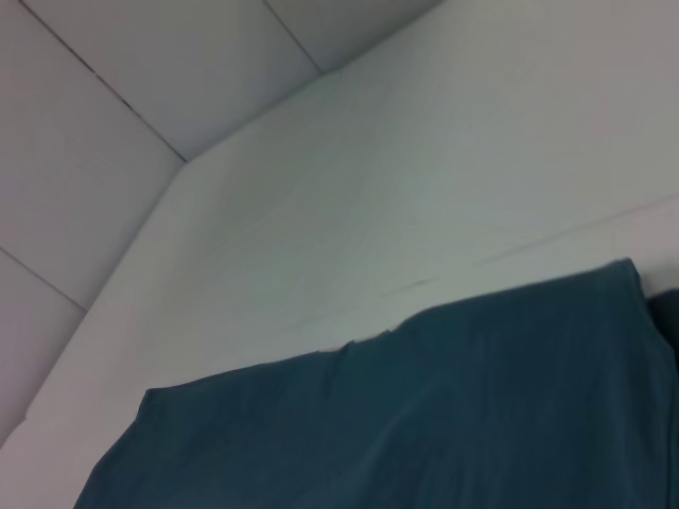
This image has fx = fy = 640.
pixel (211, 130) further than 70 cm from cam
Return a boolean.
true
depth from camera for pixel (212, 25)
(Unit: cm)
Around 104.7 cm.
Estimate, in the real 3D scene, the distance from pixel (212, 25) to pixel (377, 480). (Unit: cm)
That's roughly 86.6 cm.
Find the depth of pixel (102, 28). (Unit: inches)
Approximately 43.7 in.
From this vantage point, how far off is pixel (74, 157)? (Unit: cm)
It's roughly 113.4 cm from the lens.
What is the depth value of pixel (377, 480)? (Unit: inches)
I'd say 15.2 in.
